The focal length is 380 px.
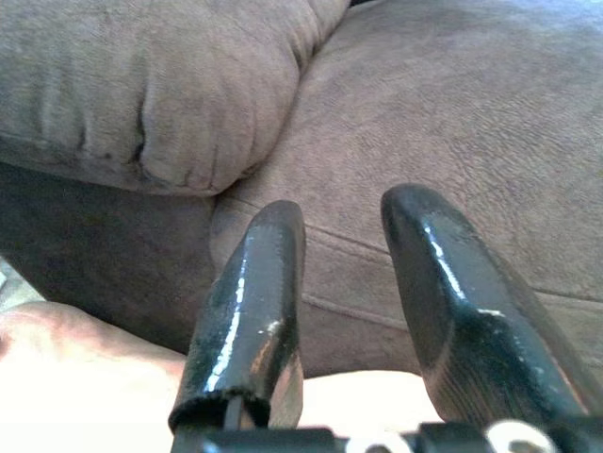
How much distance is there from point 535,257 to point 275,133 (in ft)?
0.530

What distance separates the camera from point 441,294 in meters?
0.063

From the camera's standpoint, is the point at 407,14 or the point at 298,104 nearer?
the point at 298,104

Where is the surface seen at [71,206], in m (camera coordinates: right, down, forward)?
(-0.156, -0.008, 0.261)

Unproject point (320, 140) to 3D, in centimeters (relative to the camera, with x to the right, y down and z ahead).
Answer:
(1.5, -5.1, 24.7)

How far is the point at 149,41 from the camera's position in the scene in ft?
0.546

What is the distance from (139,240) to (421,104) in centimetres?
21.6

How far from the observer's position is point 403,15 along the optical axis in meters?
0.386

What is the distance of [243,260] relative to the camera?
2.57 inches

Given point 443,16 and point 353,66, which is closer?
point 353,66

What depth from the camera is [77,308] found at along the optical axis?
348mm

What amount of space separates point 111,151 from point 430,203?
0.148 metres

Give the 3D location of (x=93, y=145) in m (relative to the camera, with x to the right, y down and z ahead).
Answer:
(-0.091, -0.032, 0.169)

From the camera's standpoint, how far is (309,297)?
23.1 centimetres

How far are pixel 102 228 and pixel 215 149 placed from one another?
0.443 ft

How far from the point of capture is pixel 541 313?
59mm

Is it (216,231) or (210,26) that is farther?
(216,231)

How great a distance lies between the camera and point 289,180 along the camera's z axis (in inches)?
9.20

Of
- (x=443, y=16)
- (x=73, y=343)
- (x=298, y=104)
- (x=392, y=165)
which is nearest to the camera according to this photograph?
(x=392, y=165)

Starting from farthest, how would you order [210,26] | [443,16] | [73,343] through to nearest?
[443,16] > [73,343] > [210,26]

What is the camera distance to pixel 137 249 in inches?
10.98

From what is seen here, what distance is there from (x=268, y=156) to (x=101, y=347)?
218 mm

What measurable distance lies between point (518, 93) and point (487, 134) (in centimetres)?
4.4
